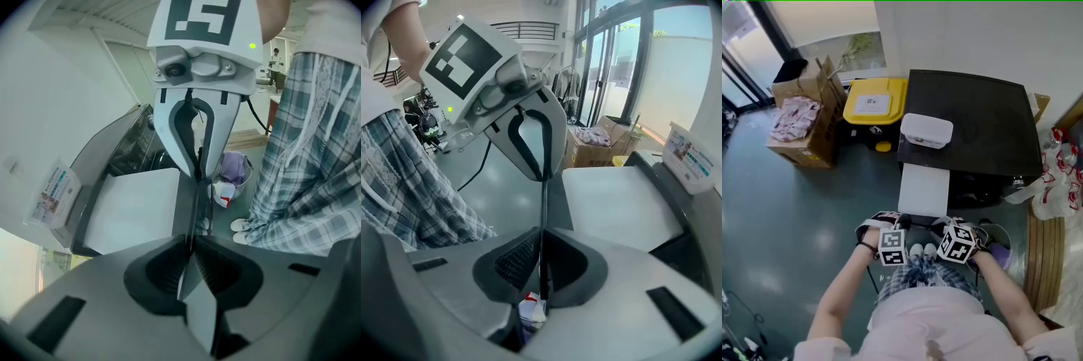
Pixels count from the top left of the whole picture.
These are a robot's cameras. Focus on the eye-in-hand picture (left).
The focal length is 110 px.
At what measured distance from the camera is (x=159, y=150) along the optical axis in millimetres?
443

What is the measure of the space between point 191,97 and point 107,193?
24.9 centimetres

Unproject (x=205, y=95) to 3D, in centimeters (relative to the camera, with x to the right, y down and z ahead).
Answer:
(2.4, -8.6, 8.9)

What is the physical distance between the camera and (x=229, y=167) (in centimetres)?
80.1

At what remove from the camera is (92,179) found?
0.721ft

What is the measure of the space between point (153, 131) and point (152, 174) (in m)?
0.289

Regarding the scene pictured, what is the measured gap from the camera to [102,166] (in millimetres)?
230

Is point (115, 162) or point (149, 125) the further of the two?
point (149, 125)

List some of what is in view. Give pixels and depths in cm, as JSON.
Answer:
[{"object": "drawer", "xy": [134, 212], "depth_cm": 17.6}]

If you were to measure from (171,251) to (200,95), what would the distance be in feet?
0.485

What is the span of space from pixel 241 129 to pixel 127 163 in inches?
69.99

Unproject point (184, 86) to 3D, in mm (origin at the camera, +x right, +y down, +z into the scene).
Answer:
(3, -97, 89)

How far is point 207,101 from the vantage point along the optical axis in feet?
0.300

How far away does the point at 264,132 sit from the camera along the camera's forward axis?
126.0 centimetres

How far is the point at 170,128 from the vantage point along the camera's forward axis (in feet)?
0.389

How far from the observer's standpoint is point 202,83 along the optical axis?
0.270 ft

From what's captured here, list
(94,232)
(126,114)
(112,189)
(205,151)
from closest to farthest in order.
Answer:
(205,151) < (94,232) < (112,189) < (126,114)

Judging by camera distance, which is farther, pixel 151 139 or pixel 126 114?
pixel 126 114
